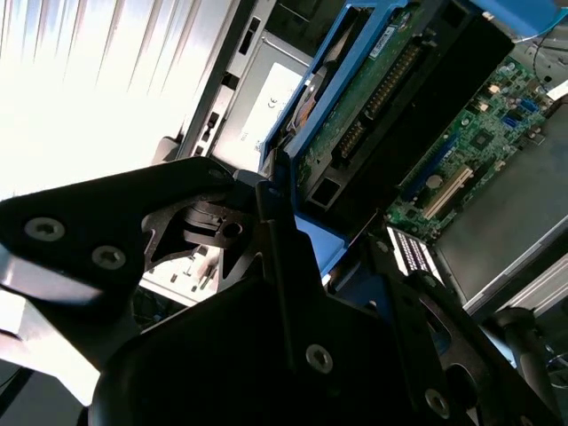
Input: Is pixel (258, 217) farther from the camera than pixel (52, 345), or is it the other way around?
Output: pixel (258, 217)
Input: How far is pixel (209, 150) from where the picture was taken, in millimeters?
Output: 308
Input: Out of pixel (74, 32) and pixel (195, 261), which one is the farther away?
Output: pixel (195, 261)
Input: how far is it pixel (209, 150) to pixel (483, 55)
Use millimeters.
Output: 239
Input: does pixel (206, 28) sit further than 800 mm away from the lens
(Y/N)
Output: N.
Input: What's the as-the-crow-flies distance from pixel (206, 28) to pixel (195, 261), in millimeters?
Output: 339
Input: From where this photo was taken, how far away is pixel (483, 55), in millimeters?
Output: 104
